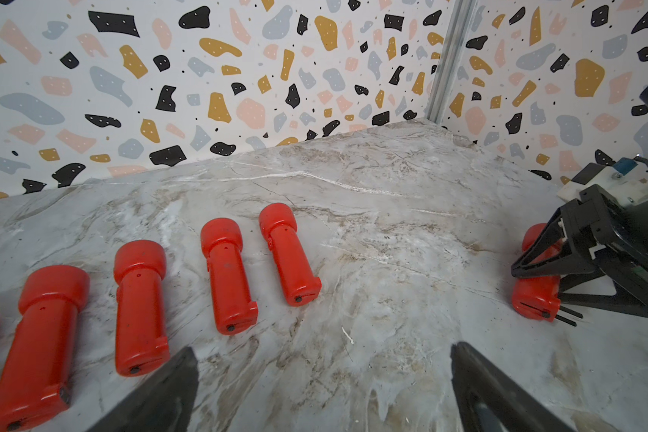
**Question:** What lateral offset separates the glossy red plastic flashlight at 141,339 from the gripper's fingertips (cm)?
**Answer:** left by 14.8 cm

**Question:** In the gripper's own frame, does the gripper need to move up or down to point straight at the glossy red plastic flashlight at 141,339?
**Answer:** down

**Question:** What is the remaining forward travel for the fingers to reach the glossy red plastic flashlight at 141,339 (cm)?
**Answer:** 8.0 cm

